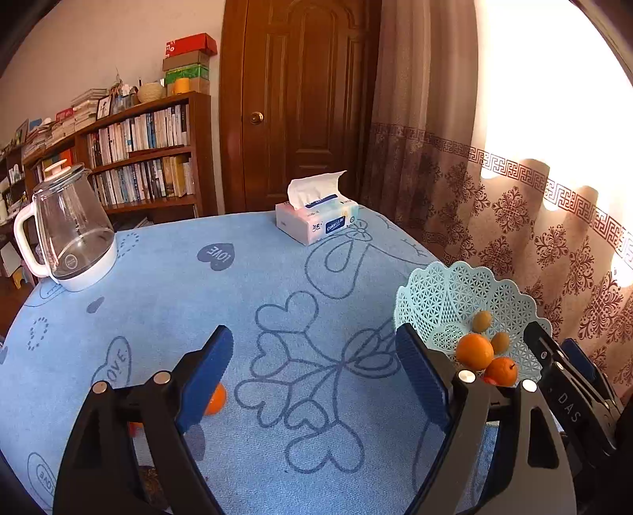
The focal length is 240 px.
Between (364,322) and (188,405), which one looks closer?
(188,405)

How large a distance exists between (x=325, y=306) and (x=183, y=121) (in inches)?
44.82

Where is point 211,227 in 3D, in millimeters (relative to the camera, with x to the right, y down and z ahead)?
(-196, -65, 436)

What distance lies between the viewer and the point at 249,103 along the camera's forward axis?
40.98 inches

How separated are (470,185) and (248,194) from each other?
111.7cm

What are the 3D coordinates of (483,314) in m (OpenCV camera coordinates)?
(0.212, 0.067, 0.247)

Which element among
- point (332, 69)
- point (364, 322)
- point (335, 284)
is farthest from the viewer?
point (332, 69)

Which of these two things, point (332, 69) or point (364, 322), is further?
point (332, 69)

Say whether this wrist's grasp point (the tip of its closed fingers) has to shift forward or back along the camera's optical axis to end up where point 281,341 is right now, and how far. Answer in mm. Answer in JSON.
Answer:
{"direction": "forward", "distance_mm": 111}

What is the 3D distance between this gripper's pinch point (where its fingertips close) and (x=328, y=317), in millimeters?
146

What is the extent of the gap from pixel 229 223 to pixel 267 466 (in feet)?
1.35

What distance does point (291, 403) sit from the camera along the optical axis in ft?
0.61

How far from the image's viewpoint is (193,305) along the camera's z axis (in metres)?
0.27

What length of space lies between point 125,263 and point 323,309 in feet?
1.12

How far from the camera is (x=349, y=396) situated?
19.3 centimetres

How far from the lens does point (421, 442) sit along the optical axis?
15.1 centimetres

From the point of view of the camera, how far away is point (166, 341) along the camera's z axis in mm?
222

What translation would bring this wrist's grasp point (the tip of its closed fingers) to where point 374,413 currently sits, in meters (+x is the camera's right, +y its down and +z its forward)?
(0.053, 0.099, 0.048)

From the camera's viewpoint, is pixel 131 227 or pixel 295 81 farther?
pixel 131 227

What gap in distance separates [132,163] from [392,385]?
4.695 feet

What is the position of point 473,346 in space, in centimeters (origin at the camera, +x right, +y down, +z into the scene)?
(16.1, 8.6, 19.6)

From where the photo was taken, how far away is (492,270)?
2.085 ft

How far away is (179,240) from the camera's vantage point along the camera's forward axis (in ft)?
1.28

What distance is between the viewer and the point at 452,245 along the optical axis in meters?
0.77

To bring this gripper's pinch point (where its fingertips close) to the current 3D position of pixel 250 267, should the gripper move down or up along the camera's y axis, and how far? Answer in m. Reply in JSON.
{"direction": "up", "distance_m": 0.026}

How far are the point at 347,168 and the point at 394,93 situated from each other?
549mm

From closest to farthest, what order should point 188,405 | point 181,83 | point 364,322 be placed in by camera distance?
1. point 188,405
2. point 364,322
3. point 181,83
